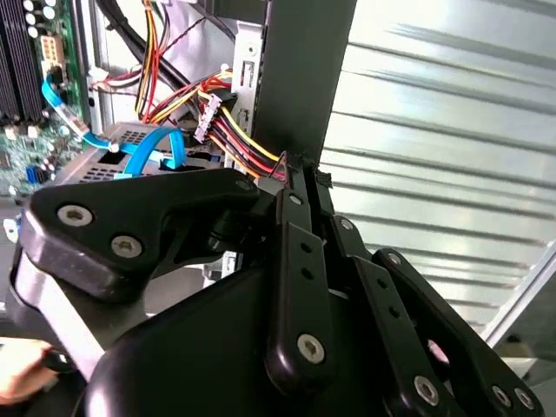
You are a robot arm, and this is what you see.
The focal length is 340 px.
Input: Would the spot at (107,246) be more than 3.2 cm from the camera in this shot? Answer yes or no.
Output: Yes
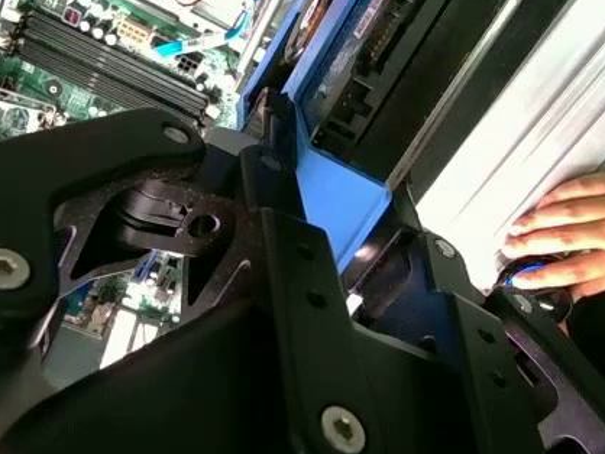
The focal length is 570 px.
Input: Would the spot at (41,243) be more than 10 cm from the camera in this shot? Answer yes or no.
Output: No
